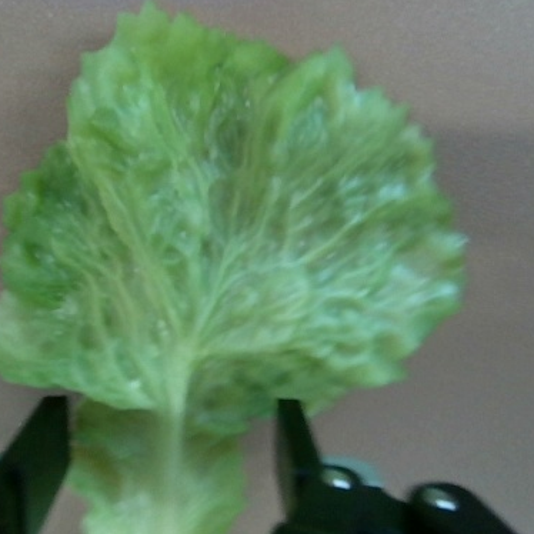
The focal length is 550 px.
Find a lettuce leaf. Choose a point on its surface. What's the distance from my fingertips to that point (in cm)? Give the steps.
Where the fingertips would meet: pixel (175, 426), depth ~ 16.4 cm
Lettuce leaf: pixel (224, 273), depth ~ 12.5 cm
Ahead = object depth - fingertip depth = 12.5 - 16.4 = -3.9 cm
Right of the fingertips ~ 1.4 cm
Down from the fingertips ~ -4.9 cm
Distance = sqrt(ahead**2 + right**2 + down**2) = sqrt((-3.9)**2 + 1.4**2 + (-4.9)**2) = 6.4 cm
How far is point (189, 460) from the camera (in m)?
0.133
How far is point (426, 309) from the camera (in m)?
0.133
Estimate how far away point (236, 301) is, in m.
0.126
